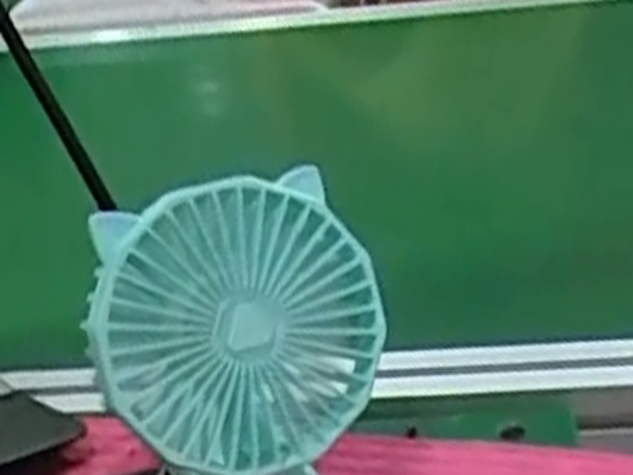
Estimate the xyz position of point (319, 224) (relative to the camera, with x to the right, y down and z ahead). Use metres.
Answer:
(0.001, -0.004, 0.446)

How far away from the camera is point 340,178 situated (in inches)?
50.37

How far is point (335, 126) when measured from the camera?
1204mm

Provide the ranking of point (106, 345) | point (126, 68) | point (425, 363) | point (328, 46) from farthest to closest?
point (126, 68) > point (328, 46) > point (425, 363) > point (106, 345)

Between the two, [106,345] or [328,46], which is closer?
[106,345]

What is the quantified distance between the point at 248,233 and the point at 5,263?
0.968 m

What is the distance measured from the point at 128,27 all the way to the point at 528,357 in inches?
28.60

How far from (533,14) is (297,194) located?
0.664 meters

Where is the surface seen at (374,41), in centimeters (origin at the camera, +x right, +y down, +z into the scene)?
(4.9, -16.4, 107.7)

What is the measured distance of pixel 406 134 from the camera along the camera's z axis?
1.203 meters

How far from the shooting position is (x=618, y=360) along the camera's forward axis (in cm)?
55.6

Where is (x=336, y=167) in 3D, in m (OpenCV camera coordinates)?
(0.020, -0.070, 1.266)

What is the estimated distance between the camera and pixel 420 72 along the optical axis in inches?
43.68

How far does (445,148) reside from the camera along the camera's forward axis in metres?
1.194

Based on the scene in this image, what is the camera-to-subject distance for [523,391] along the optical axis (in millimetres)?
548

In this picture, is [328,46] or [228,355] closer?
[228,355]

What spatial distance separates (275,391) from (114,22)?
0.818 metres

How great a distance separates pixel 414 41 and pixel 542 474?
0.644 metres

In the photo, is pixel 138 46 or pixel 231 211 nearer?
pixel 231 211

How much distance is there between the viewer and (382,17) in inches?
41.75

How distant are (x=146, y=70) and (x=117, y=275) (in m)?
0.845

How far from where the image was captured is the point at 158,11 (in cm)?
115.7

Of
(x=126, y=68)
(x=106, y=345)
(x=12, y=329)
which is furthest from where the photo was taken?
(x=12, y=329)
